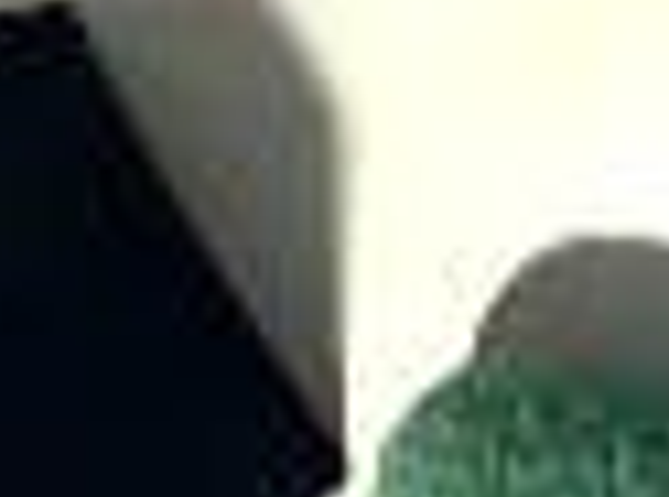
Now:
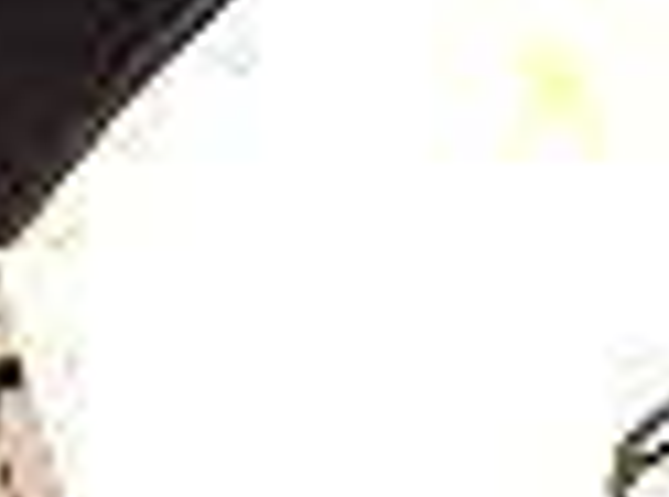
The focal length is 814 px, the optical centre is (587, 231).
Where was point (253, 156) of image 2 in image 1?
out of view
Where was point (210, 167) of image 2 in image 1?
out of view
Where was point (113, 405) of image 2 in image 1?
out of view
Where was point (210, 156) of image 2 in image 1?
out of view
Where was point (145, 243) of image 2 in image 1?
out of view
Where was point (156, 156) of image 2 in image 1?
out of view
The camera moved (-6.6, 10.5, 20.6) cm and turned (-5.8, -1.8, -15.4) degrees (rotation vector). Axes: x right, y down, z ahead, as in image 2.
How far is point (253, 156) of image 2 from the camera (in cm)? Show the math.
Same point in image 1: out of view, so can't triangulate
Estimated depth ≈ 17.9 cm
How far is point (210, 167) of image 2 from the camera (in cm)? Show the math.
Same point in image 1: out of view, so can't triangulate
Estimated depth ≈ 19.1 cm
